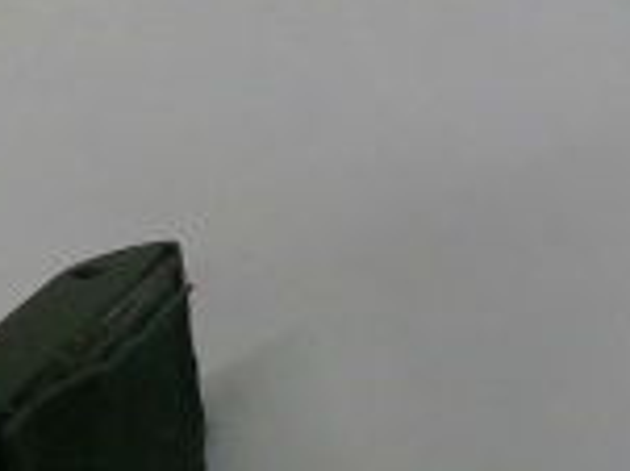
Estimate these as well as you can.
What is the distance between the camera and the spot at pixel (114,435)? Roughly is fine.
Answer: Looks like 8 centimeters.
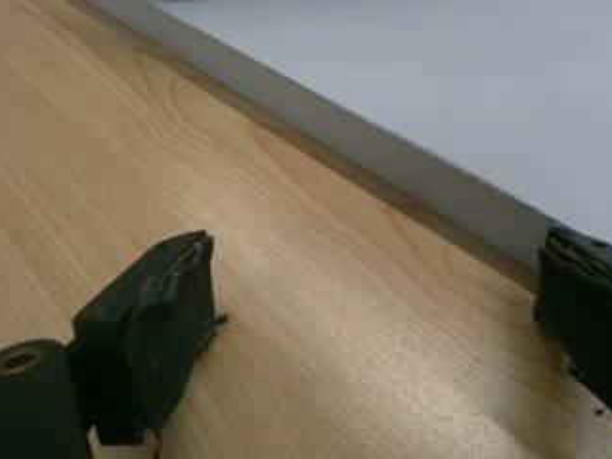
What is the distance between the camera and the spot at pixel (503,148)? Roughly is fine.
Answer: Looks like 11 centimeters.
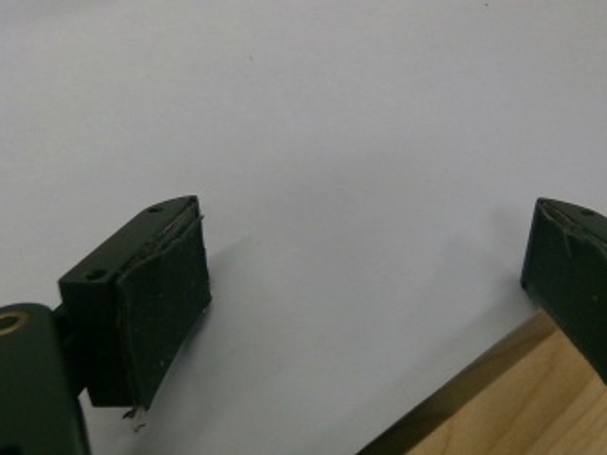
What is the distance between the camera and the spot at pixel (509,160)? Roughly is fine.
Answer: Looks like 12 centimeters.
